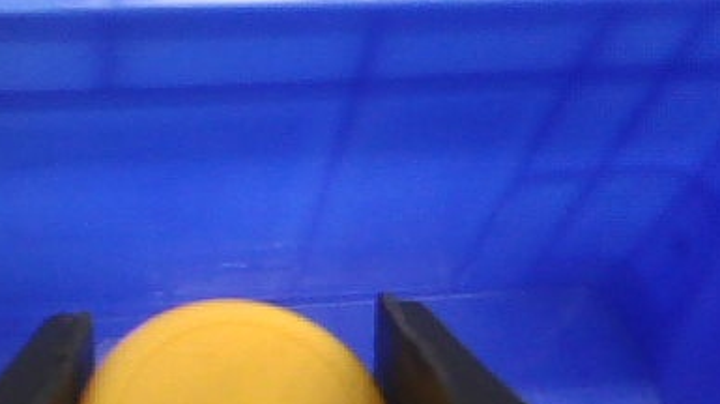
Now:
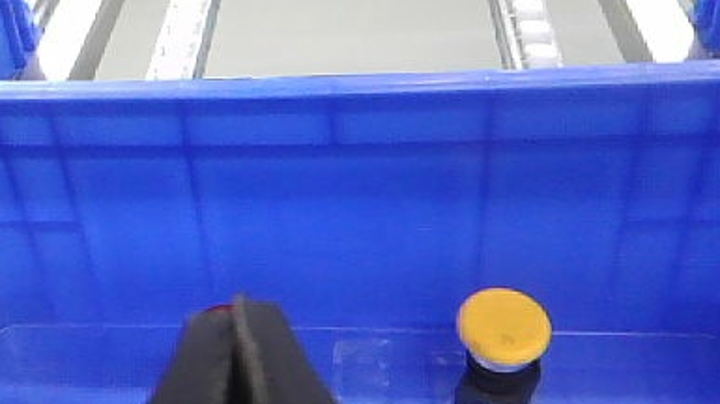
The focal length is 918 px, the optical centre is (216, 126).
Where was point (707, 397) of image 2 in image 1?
[583, 381]
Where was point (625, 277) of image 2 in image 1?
[499, 237]
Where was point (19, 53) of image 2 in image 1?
out of view
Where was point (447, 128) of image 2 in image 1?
[302, 61]
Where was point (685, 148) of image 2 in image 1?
[631, 83]
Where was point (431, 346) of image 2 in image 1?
hidden
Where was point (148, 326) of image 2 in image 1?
out of view
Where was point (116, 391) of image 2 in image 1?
out of view
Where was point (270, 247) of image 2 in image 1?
out of view
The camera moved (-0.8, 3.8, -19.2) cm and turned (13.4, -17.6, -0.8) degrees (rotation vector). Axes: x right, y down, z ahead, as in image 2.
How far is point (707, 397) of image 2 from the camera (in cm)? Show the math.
Match in image 1: (583, 381)
Lens distortion: small
Corrected for the turn = (583, 381) rotated by (-13.4, 17.6, 0.8) degrees = (1038, 733)
Shift in y = 733 - 397 = 336 px
Pixels from centre = 733 - 126 = 607 px
Depth = (focal length * move down - pixels from centre * move ahead) / shift = (918 * 3.8 - 607 * (-19.2)) / 336 = (3488.4 - (-11654.4)) / 336 = 15142.8 / 336 = 45.1 cm
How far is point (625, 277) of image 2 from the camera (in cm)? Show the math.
Match in image 1: (499, 237)
Lens distortion: small
Corrected for the turn = (499, 237) rotated by (-13.4, 17.6, 0.8) degrees = (883, 514)
Shift in x = 883 - 625 = 258 px
Pixels from centre = 883 - 216 = 667 px
Depth = (focal length * move right - pixels from centre * move ahead) / shift = (918 * (-0.8) - 667 * (-19.2)) / 258 = (-734.4 - (-12806.4)) / 258 = 12072 / 258 = 46.8 cm
